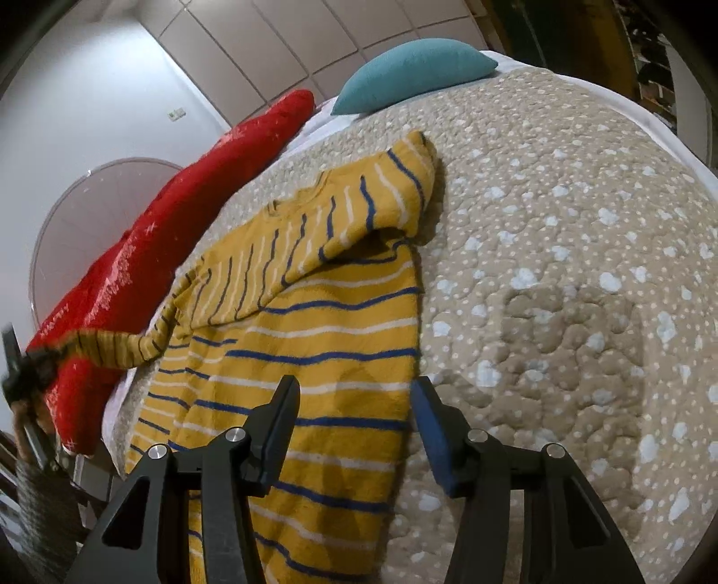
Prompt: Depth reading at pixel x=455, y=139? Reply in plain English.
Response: Depth: 0.301 m.

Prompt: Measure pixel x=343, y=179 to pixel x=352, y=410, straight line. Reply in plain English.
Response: About 0.283 m.

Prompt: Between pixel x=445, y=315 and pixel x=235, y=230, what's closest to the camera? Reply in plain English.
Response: It's pixel x=445, y=315.

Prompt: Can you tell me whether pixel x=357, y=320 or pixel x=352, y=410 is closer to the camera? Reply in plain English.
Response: Pixel x=352, y=410, it seems.

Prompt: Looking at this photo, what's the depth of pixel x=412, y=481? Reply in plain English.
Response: It's 0.122 m away.

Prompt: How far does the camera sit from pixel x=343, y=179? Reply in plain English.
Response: That's 0.323 m.

